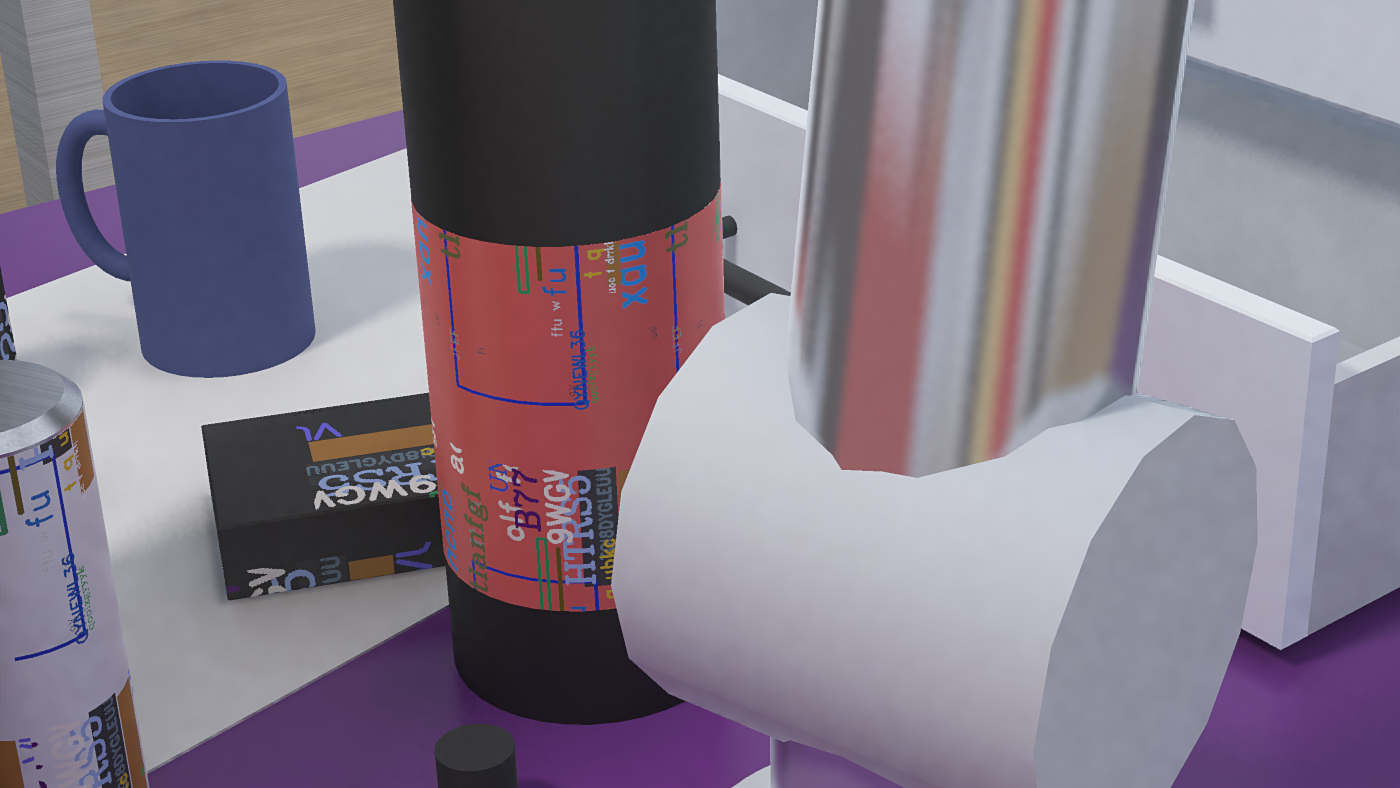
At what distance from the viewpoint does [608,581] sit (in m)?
0.67

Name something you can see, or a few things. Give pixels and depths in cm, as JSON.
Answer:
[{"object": "mug", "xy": [201, 215], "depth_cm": 86.9}]

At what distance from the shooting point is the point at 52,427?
0.58 meters

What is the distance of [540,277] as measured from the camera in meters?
0.62

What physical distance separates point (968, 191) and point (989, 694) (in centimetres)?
10.0

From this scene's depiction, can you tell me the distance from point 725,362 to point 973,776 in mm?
107

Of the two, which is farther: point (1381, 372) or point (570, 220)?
point (1381, 372)

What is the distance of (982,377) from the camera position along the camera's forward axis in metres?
0.47

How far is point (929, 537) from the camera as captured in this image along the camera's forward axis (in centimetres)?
47.1

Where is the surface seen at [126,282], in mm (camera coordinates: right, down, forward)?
(-245, -48, 984)

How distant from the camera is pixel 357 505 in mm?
750

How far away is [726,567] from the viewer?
497mm

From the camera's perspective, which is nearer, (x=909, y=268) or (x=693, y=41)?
(x=909, y=268)

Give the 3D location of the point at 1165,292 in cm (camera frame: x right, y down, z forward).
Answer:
(14.0, -3.0, 69.2)

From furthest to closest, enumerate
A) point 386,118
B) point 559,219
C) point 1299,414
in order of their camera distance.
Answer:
1. point 386,118
2. point 1299,414
3. point 559,219

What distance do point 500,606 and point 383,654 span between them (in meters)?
0.07

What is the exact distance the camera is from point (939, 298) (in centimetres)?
46.4

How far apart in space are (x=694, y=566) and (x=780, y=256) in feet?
1.18
